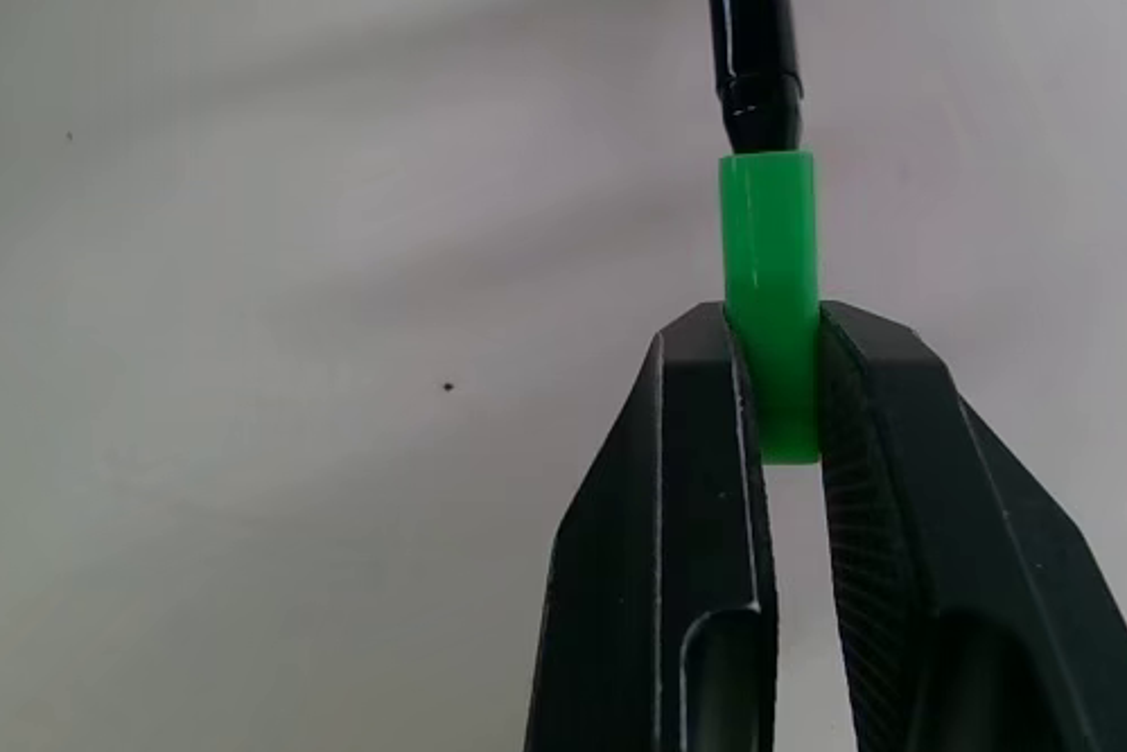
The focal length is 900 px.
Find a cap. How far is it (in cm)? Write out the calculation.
Location: (769, 276)
Opposite edges: (766, 153), (779, 464)
Span in pixels = sqrt((779 - 766)^2 + (464 - 153)^2) = 311 px
True span: about 3.4 cm
Distance from the camera = focal length * true span / span in pixels = 900 * 3.4 / 311 = 9.8 cm
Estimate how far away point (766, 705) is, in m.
0.062
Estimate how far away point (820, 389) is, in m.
0.092
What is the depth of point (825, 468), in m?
0.089
